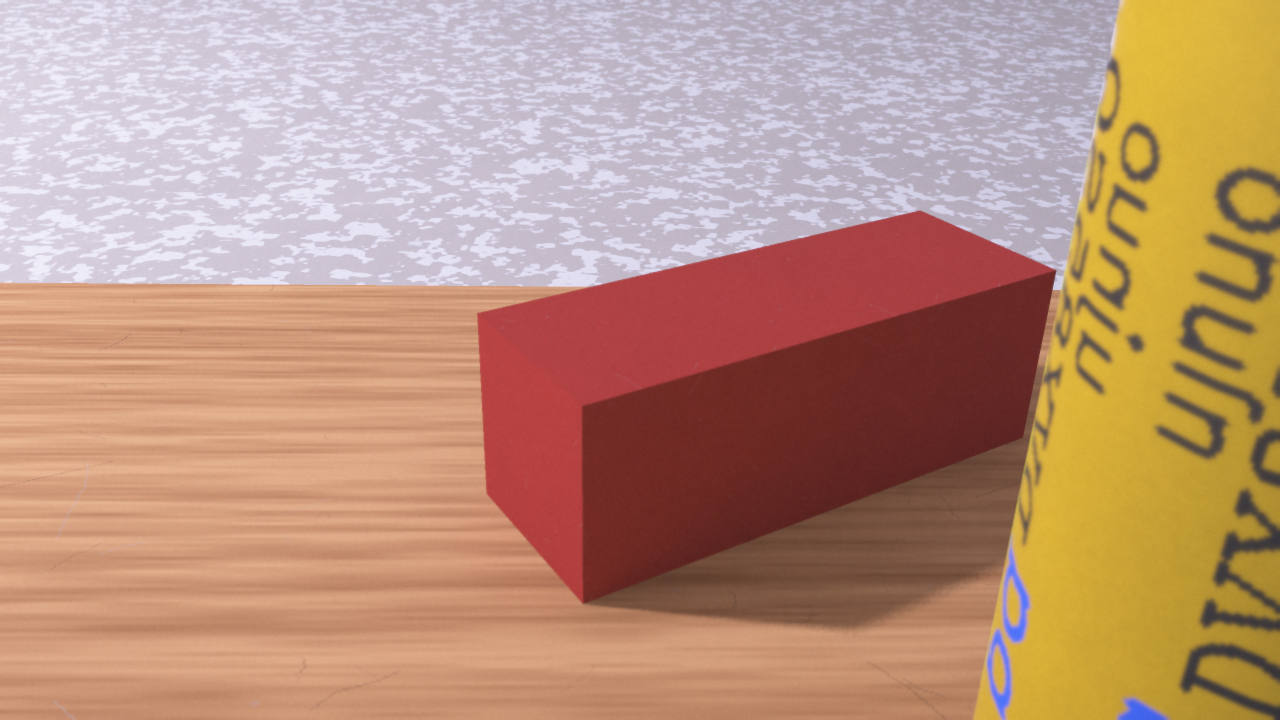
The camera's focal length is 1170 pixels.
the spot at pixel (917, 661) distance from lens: 7 in.
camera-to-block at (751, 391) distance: 7 in.
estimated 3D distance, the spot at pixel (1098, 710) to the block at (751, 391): 3 in.
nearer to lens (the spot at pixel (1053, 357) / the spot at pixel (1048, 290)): The spot at pixel (1053, 357).
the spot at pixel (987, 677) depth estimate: 5 in.
